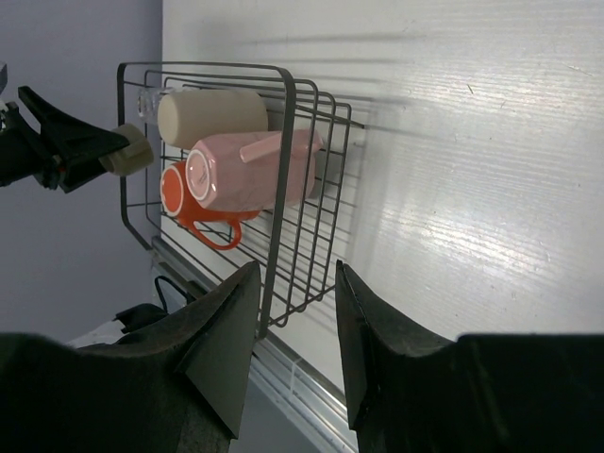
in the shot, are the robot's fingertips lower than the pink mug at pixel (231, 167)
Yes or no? Yes.
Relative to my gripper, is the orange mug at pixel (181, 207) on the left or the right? Left.
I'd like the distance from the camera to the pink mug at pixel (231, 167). 32.9 cm.
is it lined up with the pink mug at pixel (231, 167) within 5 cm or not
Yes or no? No.
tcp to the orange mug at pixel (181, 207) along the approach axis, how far 18.9 cm.
